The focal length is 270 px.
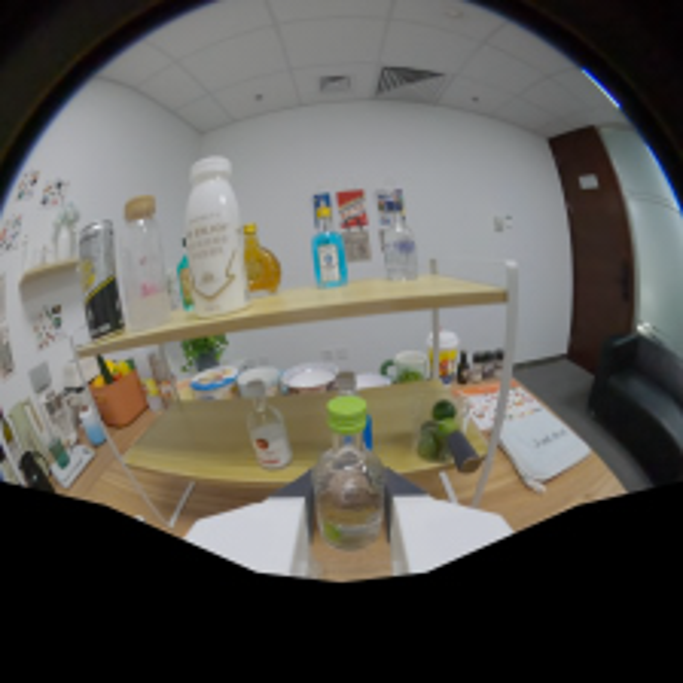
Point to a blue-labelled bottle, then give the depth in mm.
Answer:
[330,257], 290 mm

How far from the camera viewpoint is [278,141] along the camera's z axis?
64.30 inches

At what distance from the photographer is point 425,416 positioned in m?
0.24

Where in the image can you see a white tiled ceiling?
(327, 38)

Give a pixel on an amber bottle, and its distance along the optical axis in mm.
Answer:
(260,263), 303 mm

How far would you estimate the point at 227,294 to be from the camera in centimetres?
20.2

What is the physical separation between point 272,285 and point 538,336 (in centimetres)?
274.9

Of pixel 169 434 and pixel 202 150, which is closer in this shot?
pixel 169 434

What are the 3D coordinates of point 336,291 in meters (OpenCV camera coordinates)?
(-0.005, -0.052, 0.262)

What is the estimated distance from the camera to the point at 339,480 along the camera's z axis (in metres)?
0.11

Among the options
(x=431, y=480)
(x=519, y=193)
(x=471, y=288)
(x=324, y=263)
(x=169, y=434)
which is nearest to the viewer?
(x=471, y=288)

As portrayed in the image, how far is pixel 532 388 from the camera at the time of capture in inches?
73.39

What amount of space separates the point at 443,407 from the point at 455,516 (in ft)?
0.60

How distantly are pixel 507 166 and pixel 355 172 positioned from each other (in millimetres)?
1465

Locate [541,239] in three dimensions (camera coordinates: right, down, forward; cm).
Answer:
(190.5, -99.5, 184.8)

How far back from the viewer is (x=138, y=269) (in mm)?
195

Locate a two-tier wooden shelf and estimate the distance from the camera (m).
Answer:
(343, 306), 0.186 m

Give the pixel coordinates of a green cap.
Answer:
(346,413)

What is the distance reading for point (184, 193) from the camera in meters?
1.52

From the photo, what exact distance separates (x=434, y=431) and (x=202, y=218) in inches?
10.97

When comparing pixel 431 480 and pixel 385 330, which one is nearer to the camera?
pixel 431 480

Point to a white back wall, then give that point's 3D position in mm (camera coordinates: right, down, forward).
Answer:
(443,169), at (830, -1420, 1706)

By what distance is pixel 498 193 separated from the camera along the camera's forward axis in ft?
5.73
